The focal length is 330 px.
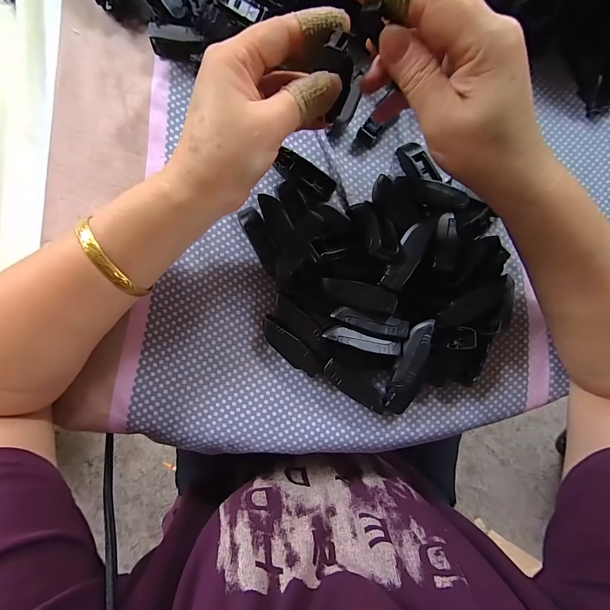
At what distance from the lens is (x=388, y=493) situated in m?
0.272

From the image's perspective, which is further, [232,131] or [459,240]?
[459,240]

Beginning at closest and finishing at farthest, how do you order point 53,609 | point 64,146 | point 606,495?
1. point 53,609
2. point 606,495
3. point 64,146

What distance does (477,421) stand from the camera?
268 millimetres

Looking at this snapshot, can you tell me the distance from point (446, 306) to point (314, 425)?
133mm

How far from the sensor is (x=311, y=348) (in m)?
0.246

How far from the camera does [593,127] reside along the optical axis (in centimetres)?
29.7

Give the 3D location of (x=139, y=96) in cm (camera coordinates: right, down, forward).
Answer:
(-12.9, -16.2, 25.8)

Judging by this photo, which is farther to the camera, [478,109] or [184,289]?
[184,289]

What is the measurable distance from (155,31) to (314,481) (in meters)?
0.386

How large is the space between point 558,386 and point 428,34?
27.3cm

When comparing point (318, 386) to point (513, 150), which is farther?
point (318, 386)

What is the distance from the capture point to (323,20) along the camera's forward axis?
17.8 cm

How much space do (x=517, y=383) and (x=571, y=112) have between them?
246 millimetres

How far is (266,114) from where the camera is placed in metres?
0.172

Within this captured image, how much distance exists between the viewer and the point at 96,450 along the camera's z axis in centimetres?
99.8

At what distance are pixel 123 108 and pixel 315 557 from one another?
1.158 ft

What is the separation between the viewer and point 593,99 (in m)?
0.288

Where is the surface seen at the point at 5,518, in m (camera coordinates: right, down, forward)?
(-0.146, 0.104, 0.162)

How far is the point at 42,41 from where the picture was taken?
0.252 meters

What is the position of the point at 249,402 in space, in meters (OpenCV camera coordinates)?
(-0.042, 0.074, 0.252)

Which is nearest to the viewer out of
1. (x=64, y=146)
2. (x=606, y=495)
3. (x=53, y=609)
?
(x=53, y=609)

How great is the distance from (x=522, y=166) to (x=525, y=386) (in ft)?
0.606
